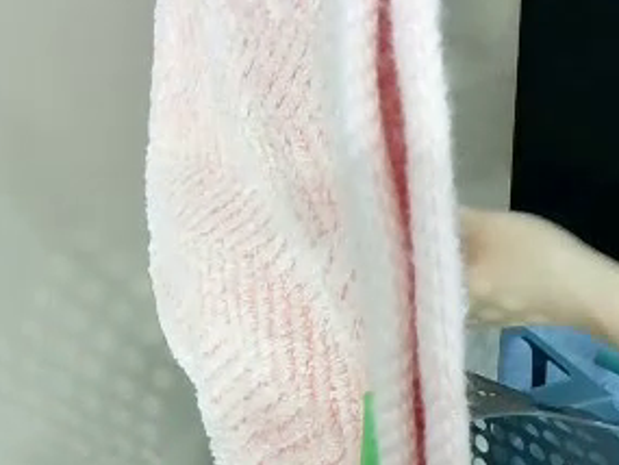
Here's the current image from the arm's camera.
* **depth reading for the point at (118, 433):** 51.4cm.
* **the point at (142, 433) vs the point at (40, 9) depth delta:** 7.8cm.
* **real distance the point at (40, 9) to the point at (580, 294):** 36.1cm.
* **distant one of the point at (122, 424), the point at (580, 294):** The point at (122, 424).
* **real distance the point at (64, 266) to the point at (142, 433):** 12.9cm.
